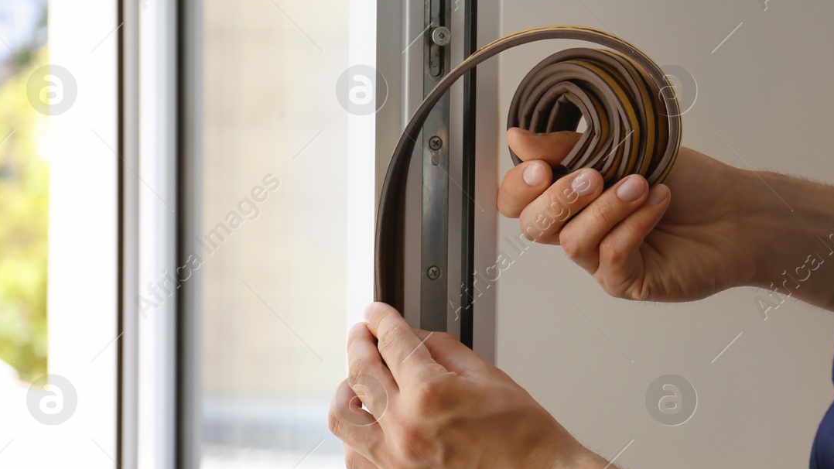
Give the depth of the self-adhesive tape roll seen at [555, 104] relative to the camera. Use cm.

Estimated at 52.7 cm.

